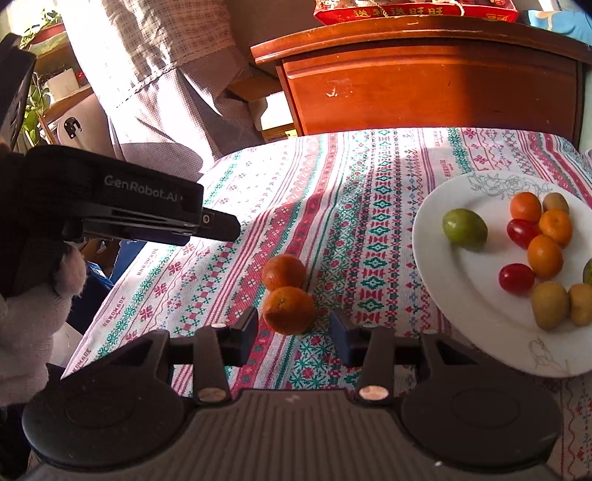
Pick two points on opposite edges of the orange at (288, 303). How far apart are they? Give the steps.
True size ≈ 2.9 cm
Endpoints: (288, 286), (288, 334)
Size in the image = 334 - 286 = 48 px
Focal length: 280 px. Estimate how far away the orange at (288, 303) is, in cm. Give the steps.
Distance = focal length × true size / size in the image = 280 × 2.9 / 48 = 16.9 cm
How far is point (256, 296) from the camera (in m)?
0.208
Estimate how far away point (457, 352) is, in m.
0.069
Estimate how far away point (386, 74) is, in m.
0.285
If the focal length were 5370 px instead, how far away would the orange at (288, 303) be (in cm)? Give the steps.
Distance = focal length × true size / size in the image = 5370 × 2.9 / 48 = 324.4 cm
